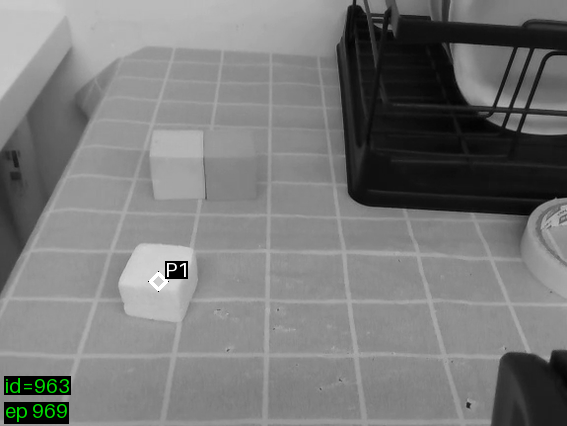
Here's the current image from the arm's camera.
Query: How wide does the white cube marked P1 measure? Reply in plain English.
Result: Something like 43 mm.
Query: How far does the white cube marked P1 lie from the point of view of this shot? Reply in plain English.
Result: Somewhere near 331 mm.
